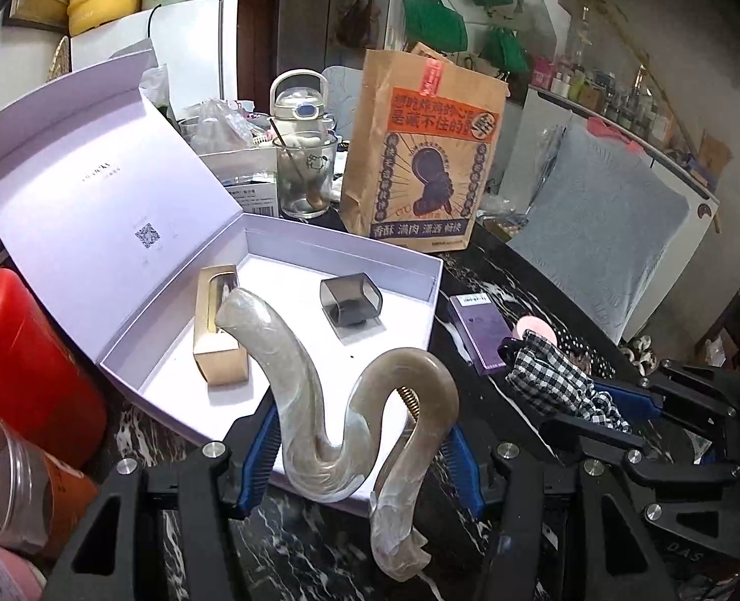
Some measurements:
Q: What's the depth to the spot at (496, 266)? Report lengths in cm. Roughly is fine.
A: About 40 cm.
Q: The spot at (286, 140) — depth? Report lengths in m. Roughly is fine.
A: About 0.41 m from the camera.
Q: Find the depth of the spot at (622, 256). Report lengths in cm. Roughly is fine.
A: Its depth is about 64 cm.
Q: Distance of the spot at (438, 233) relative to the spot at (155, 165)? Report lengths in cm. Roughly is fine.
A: It comes to 33 cm.
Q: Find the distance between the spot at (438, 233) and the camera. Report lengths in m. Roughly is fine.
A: Around 0.37 m.
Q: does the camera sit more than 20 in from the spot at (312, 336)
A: No.
